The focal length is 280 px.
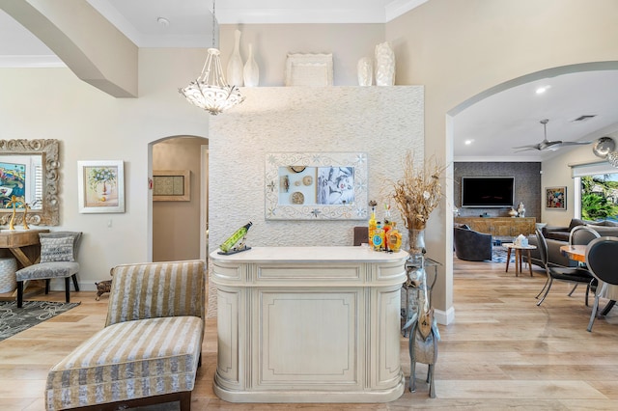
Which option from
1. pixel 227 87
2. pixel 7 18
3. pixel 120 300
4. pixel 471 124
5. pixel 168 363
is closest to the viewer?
pixel 168 363

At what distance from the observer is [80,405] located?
161 centimetres

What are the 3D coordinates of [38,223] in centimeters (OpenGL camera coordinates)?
(-411, -27, -431)

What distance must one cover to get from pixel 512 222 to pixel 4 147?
12132 millimetres

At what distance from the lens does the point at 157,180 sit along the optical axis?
533 centimetres

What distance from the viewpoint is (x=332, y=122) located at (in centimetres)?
337

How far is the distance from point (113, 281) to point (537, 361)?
12.0ft

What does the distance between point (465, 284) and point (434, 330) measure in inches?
132

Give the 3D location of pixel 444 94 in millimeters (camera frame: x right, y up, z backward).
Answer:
(1529, 1257, -3199)

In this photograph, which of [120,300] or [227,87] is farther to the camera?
[227,87]

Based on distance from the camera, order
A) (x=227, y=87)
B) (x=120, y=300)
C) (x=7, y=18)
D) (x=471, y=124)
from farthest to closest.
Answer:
(x=471, y=124) > (x=7, y=18) > (x=227, y=87) > (x=120, y=300)

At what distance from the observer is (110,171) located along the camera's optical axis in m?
4.28

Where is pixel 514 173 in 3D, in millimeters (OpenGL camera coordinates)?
(6956, 1097, -9625)

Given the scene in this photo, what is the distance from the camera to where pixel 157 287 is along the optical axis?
2.25m

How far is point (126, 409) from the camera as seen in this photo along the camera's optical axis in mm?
1875

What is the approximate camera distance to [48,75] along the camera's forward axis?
14.1ft

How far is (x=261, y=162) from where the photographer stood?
3.39 m

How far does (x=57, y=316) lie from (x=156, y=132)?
268 centimetres

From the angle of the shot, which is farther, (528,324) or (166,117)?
(166,117)

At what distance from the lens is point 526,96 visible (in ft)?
19.0

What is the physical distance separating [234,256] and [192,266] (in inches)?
23.1

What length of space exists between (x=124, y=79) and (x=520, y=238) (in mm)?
7257
